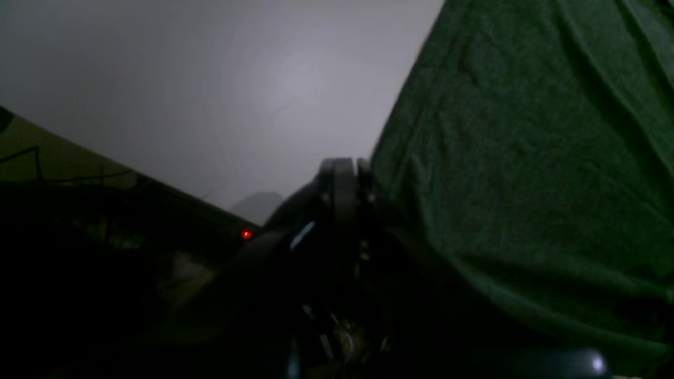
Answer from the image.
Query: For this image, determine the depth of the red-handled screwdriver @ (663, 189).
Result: not visible
Query: Where along the depth axis is the surface at (606, 135), counting from the camera?
Result: approx. 20.0 centimetres
Query: Taking depth into account, what's the distance between the surface at (387, 210) and the surface at (672, 283)?
Result: approx. 25.3 centimetres
Query: Quick check: how far is the t-shirt @ (527, 158) from the surface at (23, 42)?
Result: approx. 30.9 centimetres
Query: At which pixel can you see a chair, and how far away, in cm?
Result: no chair visible
